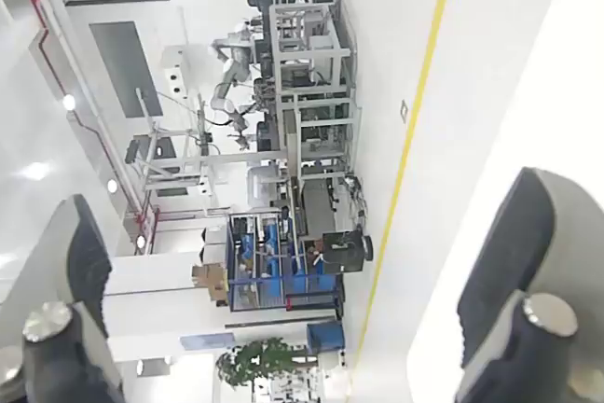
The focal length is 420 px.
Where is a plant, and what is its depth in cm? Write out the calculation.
Location: (258, 358)
Endpoints: (219, 372), (301, 347)
Size in the image = √((301 - 219)² + (372 - 347)²) = 86 px
Real size ≈ 115.1 cm
Distance from the camera = focal length · real size / size in the image = 420 · 115.1 / 86 = 562.1 cm
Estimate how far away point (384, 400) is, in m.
3.585
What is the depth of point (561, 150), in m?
0.339
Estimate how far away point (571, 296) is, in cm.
7.8
